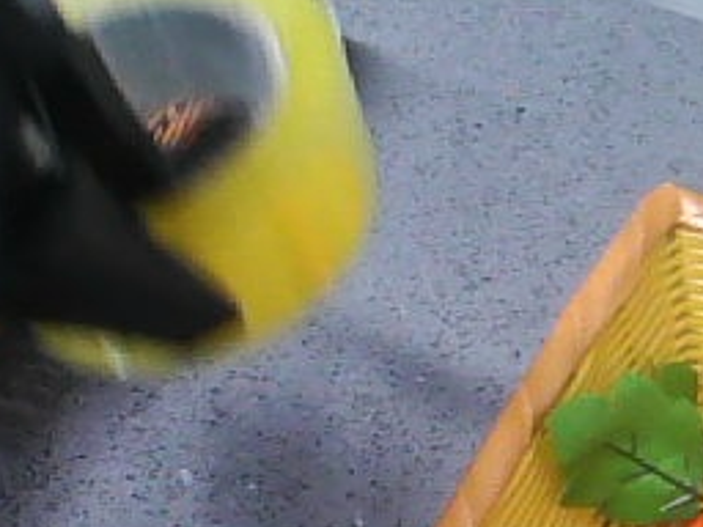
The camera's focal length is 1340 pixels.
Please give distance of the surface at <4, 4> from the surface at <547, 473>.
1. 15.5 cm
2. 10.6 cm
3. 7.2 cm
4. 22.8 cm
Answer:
4
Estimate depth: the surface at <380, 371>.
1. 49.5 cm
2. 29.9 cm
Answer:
1
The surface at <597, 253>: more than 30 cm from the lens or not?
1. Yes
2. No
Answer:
1
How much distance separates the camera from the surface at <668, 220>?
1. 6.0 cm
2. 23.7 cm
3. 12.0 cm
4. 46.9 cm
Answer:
4
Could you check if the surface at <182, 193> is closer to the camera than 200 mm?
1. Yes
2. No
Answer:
2
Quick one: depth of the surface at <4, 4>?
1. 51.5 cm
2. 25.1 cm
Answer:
2
